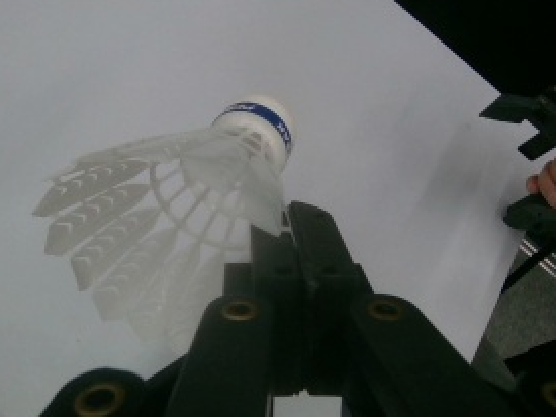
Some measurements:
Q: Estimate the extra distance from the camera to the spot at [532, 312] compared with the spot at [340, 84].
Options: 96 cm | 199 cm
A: 96 cm
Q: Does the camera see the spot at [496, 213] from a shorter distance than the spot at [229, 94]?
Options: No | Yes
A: No
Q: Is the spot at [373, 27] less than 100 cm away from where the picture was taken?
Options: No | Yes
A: Yes
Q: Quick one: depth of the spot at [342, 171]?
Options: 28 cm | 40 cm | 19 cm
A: 40 cm
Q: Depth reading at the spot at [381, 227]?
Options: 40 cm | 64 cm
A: 40 cm
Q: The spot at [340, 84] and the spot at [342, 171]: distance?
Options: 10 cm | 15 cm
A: 10 cm
